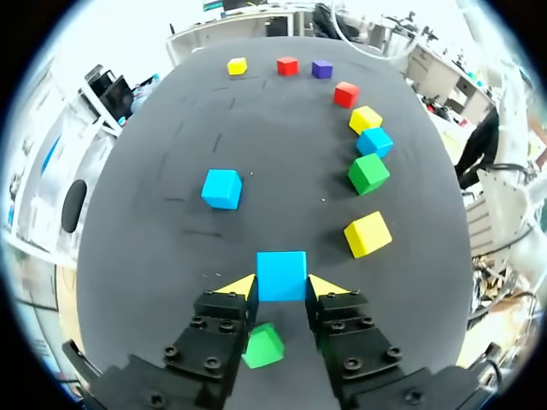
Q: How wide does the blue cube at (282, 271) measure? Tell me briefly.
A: A gripper closing on the blue cube at (282, 271) needs an opening of about 0.029 meters.
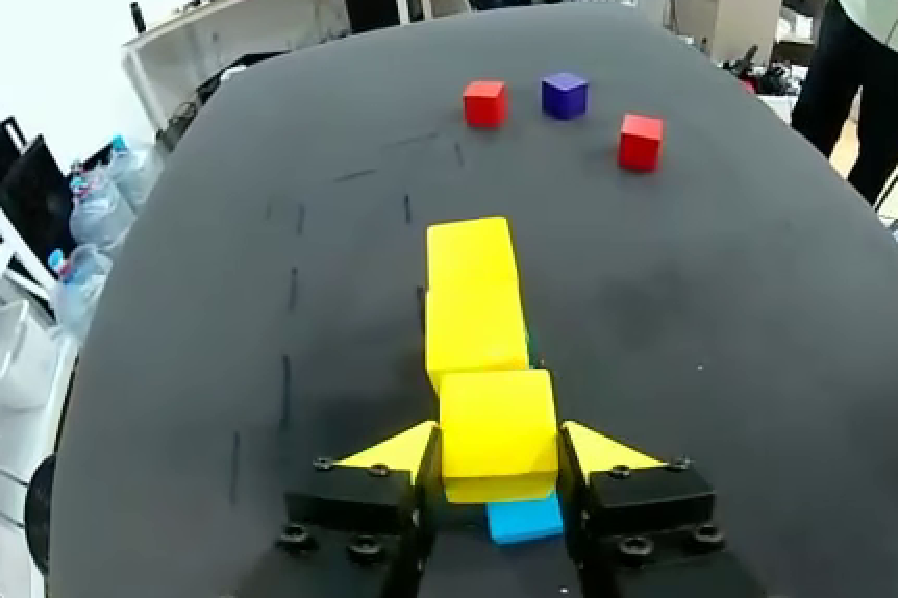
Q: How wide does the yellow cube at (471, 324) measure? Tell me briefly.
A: A gripper closing on the yellow cube at (471, 324) needs an opening of about 0.031 meters.
